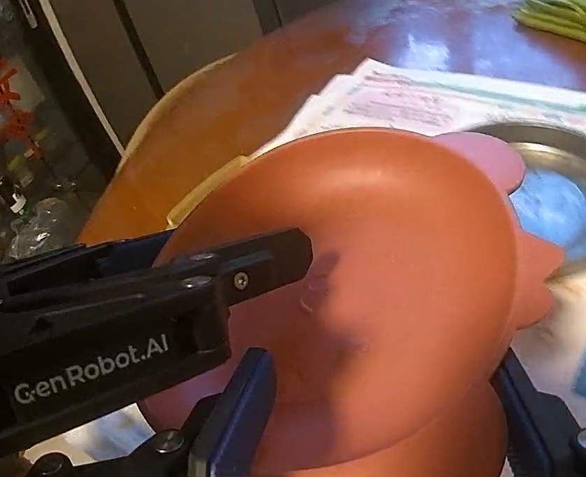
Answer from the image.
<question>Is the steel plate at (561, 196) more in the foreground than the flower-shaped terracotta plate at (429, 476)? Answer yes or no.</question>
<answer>no</answer>
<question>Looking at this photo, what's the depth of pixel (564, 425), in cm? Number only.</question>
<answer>7</answer>
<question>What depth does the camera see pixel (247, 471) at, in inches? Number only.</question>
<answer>3</answer>
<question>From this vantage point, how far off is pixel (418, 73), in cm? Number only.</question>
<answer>39</answer>
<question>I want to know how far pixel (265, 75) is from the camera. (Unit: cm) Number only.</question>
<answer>50</answer>
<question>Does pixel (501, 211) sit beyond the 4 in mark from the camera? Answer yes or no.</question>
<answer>yes</answer>
